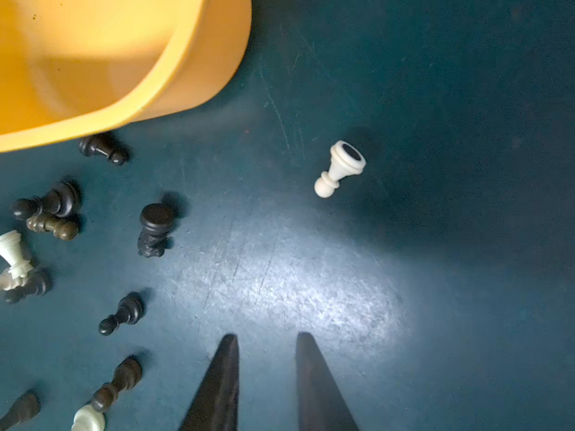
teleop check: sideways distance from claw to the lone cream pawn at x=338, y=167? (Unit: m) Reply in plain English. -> 0.035 m to the right to line up with the lone cream pawn at x=338, y=167.
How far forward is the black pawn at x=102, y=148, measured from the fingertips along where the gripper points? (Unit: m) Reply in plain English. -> 0.101 m forward.
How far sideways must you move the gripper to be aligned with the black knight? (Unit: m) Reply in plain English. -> 0.055 m to the left, roughly.
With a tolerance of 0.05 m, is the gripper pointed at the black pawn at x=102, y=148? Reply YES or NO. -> NO
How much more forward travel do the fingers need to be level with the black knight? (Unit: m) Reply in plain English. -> Close to 0.073 m.
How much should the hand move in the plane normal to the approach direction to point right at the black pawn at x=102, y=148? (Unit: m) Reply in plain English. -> The in-plane displacement from the gripper axis to the black pawn at x=102, y=148 amounts to 0.088 m to the left and 0.024 m up.
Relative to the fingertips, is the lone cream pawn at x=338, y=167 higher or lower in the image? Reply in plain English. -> In the image, the lone cream pawn at x=338, y=167 appears higher than the fingertips.
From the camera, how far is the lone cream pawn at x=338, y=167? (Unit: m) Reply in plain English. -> Depth: 0.136 m.
